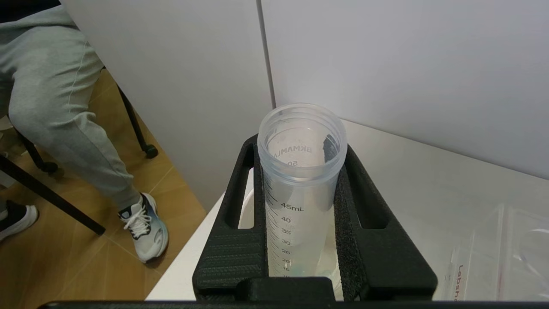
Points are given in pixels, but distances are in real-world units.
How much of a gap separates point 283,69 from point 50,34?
94.9 cm

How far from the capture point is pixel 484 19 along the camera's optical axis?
0.189m

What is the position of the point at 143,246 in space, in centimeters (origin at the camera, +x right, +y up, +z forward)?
(-48.8, -35.5, 104.2)

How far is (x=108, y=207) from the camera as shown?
1249 millimetres

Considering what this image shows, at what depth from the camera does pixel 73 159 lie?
2.776 ft

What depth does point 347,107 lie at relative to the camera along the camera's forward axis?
309 mm

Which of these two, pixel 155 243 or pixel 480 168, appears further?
pixel 155 243

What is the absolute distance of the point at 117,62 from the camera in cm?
56.1

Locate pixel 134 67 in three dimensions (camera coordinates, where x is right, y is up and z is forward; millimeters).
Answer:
(-269, 166, 537)

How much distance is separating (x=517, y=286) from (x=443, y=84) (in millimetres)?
157

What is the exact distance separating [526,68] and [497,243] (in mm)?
127

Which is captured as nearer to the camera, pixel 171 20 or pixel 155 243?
pixel 171 20

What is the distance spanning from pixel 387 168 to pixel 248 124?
247mm

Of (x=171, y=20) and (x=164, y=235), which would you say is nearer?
(x=171, y=20)

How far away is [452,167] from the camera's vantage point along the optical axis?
27.0 cm

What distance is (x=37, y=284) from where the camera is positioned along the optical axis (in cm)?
108.8

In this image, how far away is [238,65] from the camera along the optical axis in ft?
1.216

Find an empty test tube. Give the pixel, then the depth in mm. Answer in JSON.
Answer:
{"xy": [300, 180], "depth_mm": 97}
